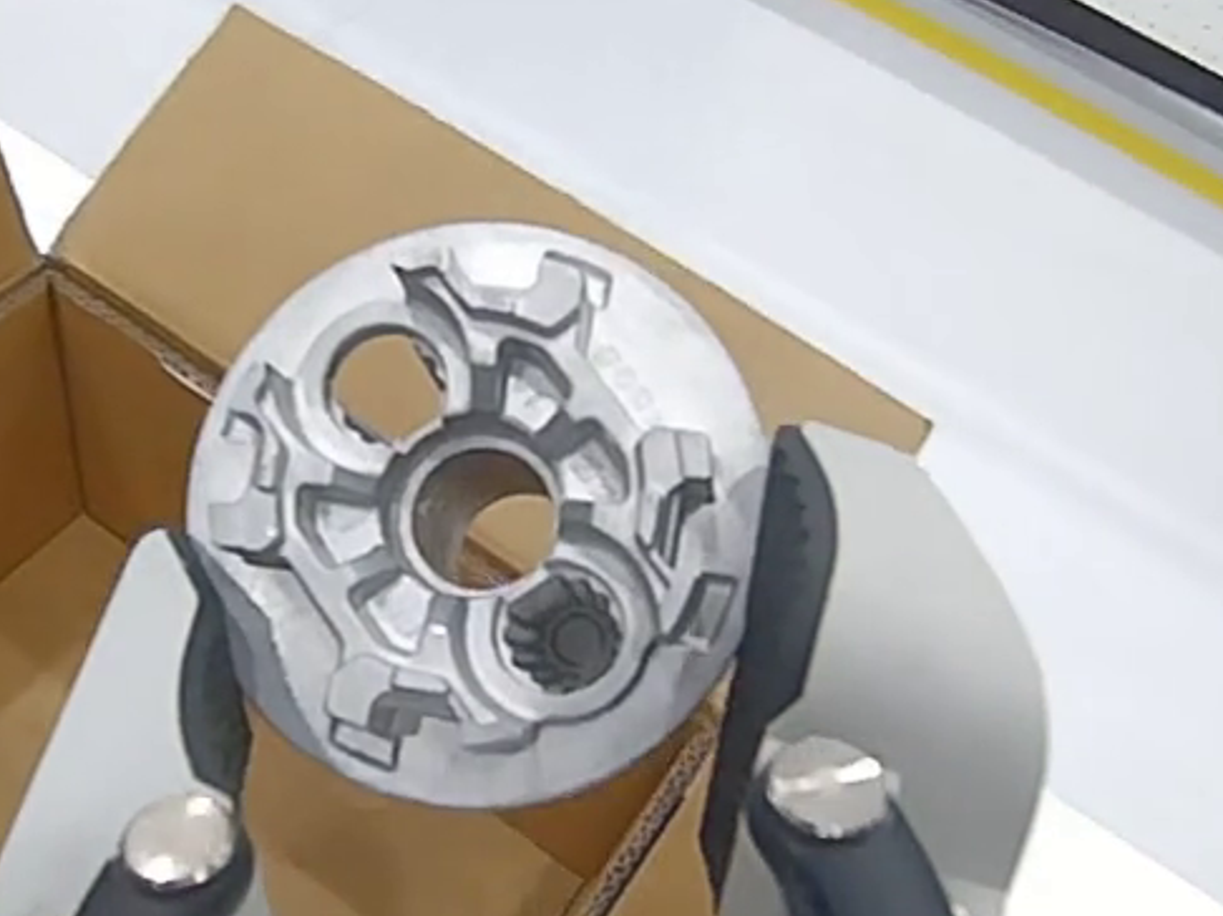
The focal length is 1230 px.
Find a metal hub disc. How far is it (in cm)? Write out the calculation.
Pixel: (439, 683)
Edges: (430, 800), (512, 225)
Span in the image = √((512 - 430)² + (800 - 225)²) = 581 px
Real span ≈ 6.1 cm
Distance = focal length × real span / span in the image = 1230 × 6.1 / 581 = 12.9 cm
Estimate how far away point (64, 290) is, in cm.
44.4
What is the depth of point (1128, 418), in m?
1.689
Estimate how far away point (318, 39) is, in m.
1.827
